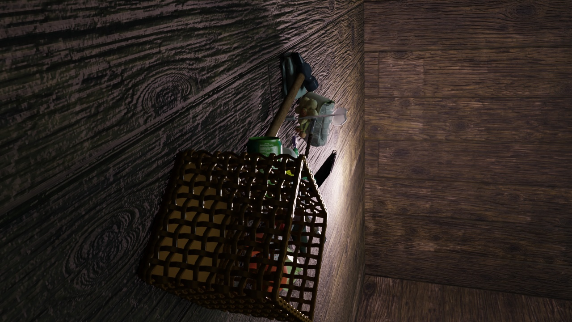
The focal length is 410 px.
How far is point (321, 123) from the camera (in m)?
1.27
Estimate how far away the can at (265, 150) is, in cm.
95.9
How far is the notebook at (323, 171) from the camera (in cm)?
140.3
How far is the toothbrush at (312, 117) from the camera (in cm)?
119.3
